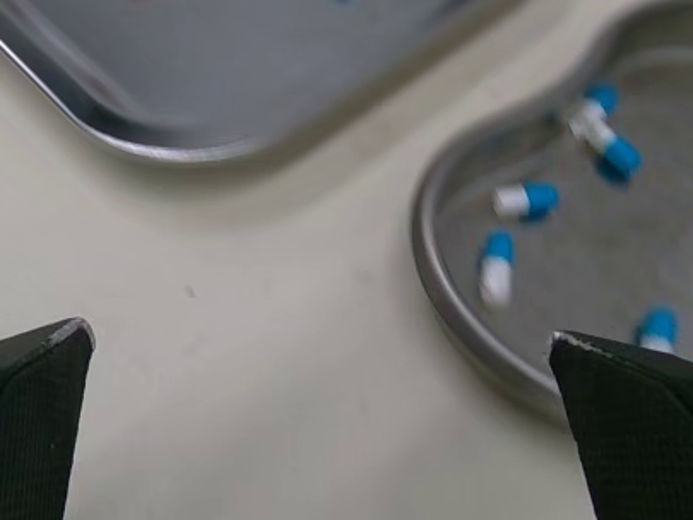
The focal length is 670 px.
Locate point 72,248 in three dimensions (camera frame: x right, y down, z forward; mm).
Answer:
(-86, -4, 201)

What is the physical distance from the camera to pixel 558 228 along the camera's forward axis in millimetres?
214

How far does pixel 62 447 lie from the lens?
0.083 meters

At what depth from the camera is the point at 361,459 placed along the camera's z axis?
17.1cm

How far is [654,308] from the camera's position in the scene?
20.5 centimetres

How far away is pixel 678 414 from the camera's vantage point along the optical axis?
0.075 meters

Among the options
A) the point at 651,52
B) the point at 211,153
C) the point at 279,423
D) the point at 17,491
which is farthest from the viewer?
the point at 651,52

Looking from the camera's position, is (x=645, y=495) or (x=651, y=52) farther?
(x=651, y=52)

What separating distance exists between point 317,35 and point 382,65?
0.040m

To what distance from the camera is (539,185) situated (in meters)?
0.217

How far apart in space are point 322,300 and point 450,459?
0.058 m

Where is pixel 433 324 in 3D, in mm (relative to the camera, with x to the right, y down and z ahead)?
(25, 19, 196)

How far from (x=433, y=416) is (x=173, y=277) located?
0.086m

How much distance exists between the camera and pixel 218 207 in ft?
0.700

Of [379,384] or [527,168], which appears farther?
[527,168]

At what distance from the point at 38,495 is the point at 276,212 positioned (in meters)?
0.148

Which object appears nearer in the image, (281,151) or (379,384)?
(379,384)

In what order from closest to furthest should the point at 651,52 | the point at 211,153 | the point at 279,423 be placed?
the point at 279,423 < the point at 211,153 < the point at 651,52

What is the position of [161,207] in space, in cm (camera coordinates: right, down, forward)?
(-6.0, -1.7, 21.2)

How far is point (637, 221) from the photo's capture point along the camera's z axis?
22.2 centimetres

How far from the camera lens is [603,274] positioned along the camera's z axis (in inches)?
8.28

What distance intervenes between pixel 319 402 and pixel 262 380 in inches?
0.66

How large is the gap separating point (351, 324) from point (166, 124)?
9.7 cm
